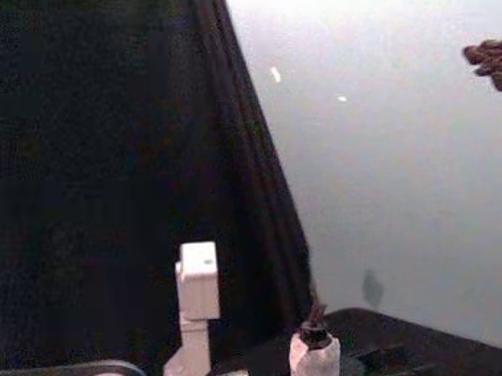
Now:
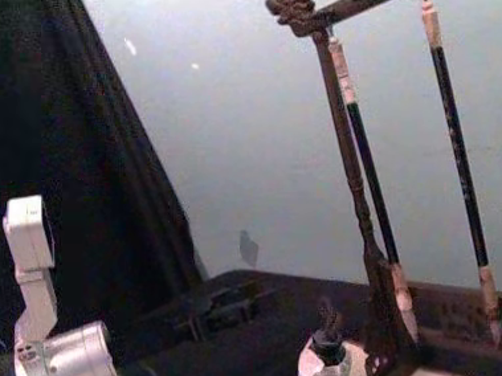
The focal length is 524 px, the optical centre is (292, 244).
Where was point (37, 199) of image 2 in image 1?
[210, 246]
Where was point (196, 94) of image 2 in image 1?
[339, 128]
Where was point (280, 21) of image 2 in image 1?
[478, 72]
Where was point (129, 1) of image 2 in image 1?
[281, 31]
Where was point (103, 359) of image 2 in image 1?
out of view
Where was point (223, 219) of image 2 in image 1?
[349, 255]
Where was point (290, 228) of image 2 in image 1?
[425, 276]
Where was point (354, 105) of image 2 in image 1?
out of view
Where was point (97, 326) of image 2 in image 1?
out of view
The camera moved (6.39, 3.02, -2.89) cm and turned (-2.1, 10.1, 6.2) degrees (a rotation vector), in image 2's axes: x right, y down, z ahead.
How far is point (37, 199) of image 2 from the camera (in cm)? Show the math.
Match in image 1: (210, 246)
Lens distortion: small
Without the rotation = (210, 246) rotated by (2.1, -10.1, -6.2) degrees = (111, 241)
Disparity in x = 111 - 37 = 74 px
Pixels from centre = 111 - 292 = -181 px
Depth = (focal length × move right - pixels from centre × move ahead) / disparity = (524 × 6.39 - (-181) × (-2.89)) / 74 = (3348.36 - 523.09) / 74 = 2825.27 / 74 = 38.2 cm
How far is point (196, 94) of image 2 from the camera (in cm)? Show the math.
Match in image 1: (339, 128)
Lens distortion: small
Without the rotation = (339, 128) rotated by (2.1, -10.1, -6.2) degrees = (233, 108)
Disparity in x = 233 - 196 = 37 px
Pixels from centre = 233 - 292 = -59 px
Depth = (focal length × move right - pixels from centre × move ahead) / disparity = (524 × 6.39 - (-59) × (-2.89)) / 37 = (3348.36 - 170.51) / 37 = 3177.85 / 37 = 85.9 cm
